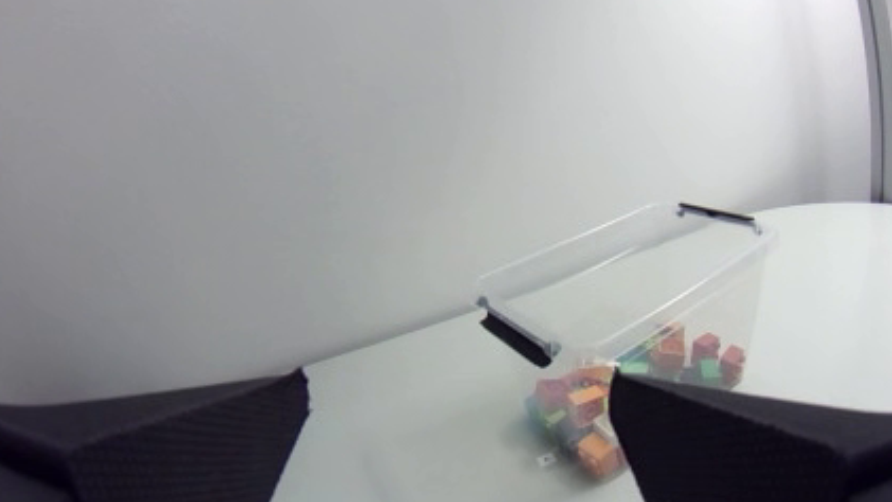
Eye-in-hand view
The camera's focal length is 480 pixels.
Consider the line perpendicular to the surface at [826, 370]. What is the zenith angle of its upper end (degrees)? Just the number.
0
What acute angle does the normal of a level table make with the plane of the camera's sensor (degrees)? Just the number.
19
